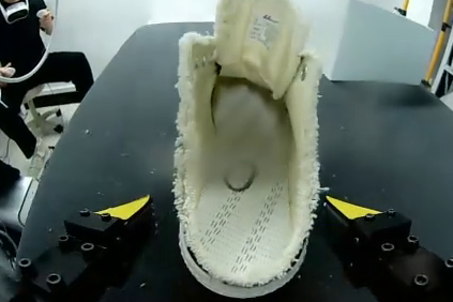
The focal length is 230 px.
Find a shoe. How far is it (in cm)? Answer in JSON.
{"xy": [246, 167], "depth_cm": 17.4}
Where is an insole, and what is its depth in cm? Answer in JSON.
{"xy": [242, 221], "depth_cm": 13.4}
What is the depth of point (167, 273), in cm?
11.0
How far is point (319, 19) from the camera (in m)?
0.35
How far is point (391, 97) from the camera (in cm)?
32.5
